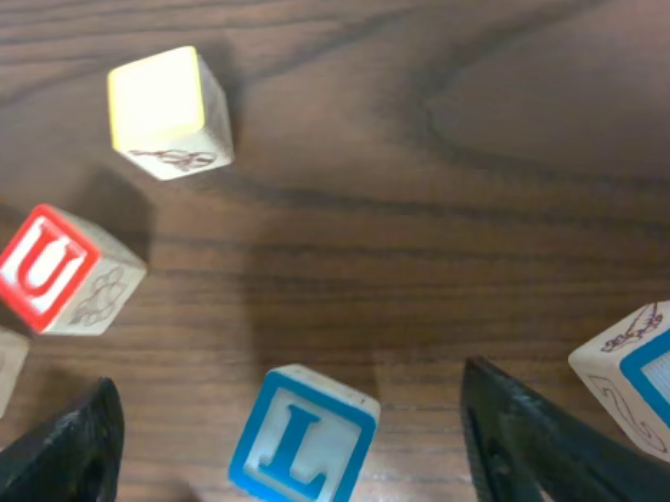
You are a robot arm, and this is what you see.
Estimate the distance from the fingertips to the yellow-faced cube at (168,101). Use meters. 0.10
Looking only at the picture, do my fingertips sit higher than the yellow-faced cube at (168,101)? no
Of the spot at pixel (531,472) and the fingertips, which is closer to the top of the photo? the fingertips
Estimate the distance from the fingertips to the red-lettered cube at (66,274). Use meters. 0.08
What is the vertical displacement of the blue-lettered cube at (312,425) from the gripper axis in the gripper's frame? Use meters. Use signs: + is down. +0.02
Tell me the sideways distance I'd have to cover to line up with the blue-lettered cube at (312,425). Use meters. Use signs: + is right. +0.01
